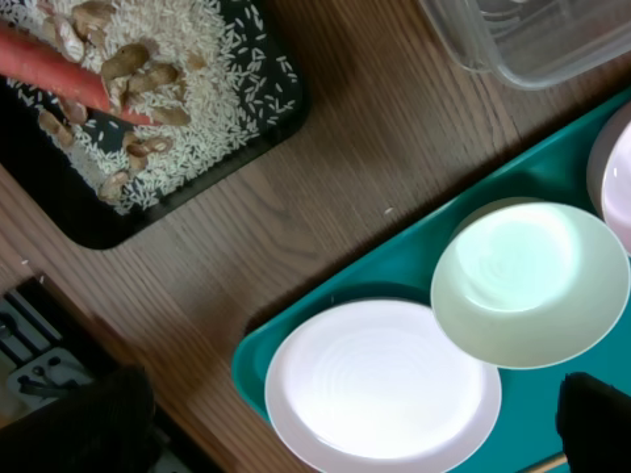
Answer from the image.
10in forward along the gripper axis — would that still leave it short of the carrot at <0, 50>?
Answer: No
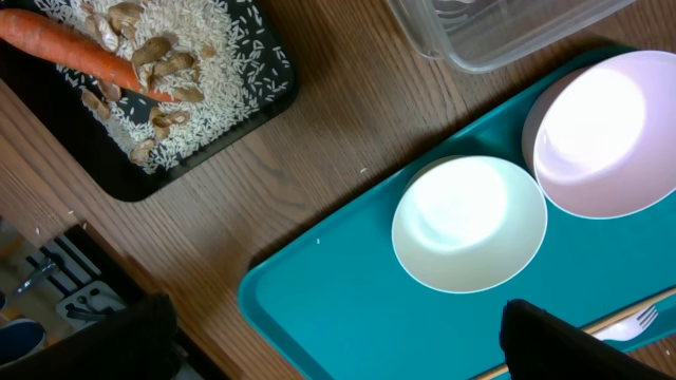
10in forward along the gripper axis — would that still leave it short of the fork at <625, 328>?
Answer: No
